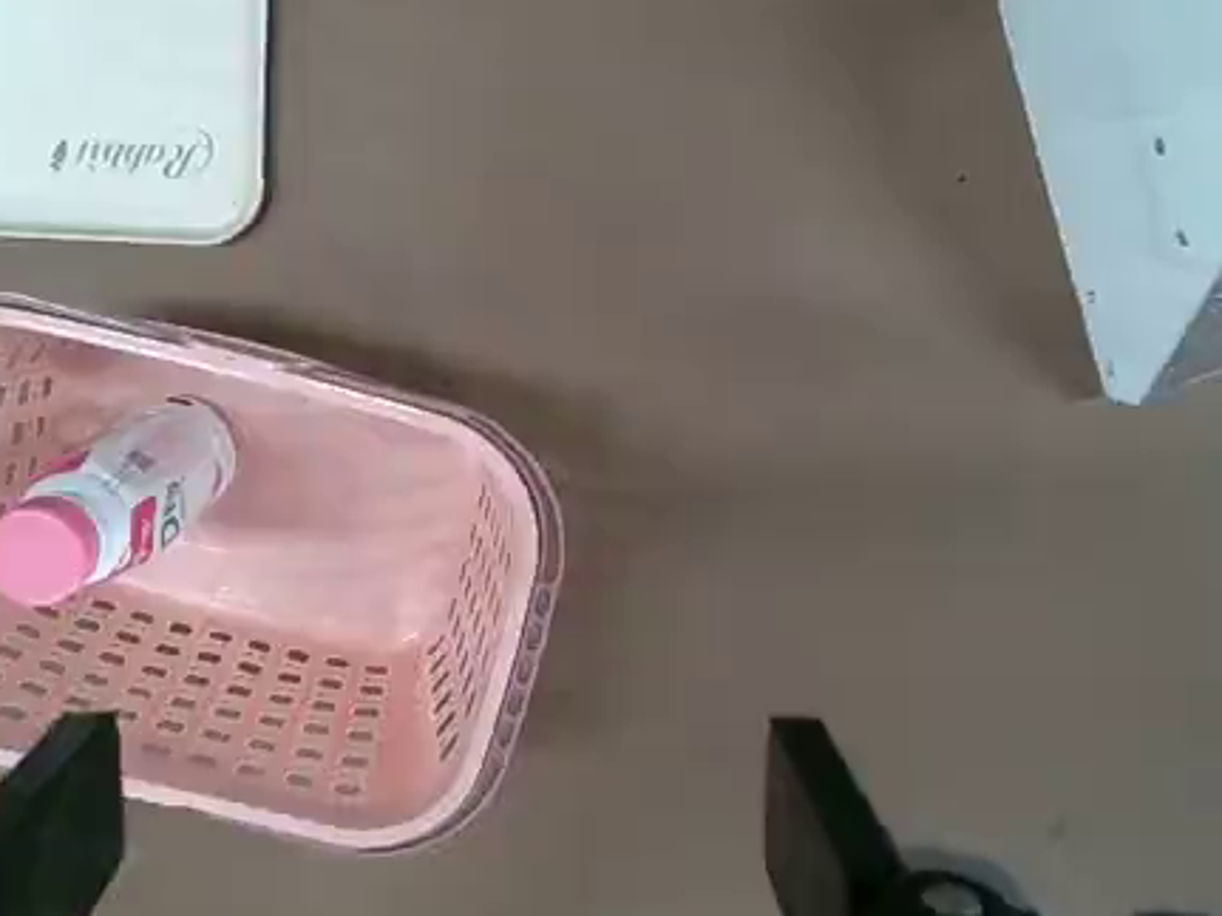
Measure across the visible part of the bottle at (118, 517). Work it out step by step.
Physical size ≈ 5.2 cm
Endpoints: (78, 459), (148, 559)
Size in the image = sqrt((148 - 78)^2 + (559 - 459)^2) = 122 px
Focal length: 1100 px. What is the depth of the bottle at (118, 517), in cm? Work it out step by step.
Depth = focal length * physical size / size in the image = 1100 * 5.2 / 122 = 46.9 cm
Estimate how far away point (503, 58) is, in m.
0.593
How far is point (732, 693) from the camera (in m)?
0.642
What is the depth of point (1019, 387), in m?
0.623
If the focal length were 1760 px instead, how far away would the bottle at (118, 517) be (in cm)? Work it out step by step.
Depth = focal length * physical size / size in the image = 1760 * 5.2 / 122 = 75.0 cm
